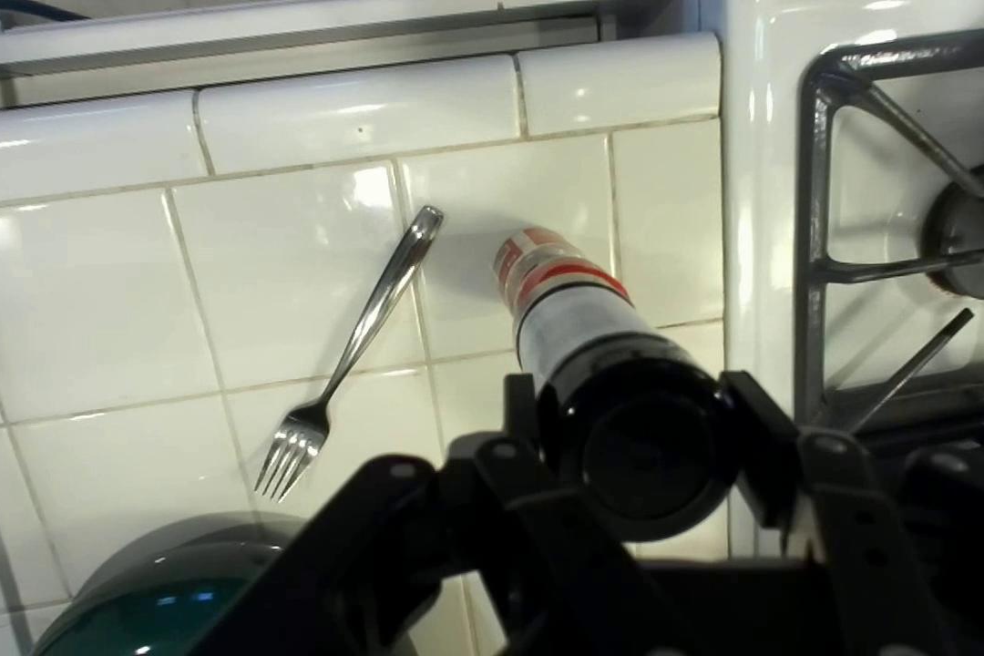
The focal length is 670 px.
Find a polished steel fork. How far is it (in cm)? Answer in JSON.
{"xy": [367, 333], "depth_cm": 35.4}
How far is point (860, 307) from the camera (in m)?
0.42
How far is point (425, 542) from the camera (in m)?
0.11
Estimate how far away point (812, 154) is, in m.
0.36
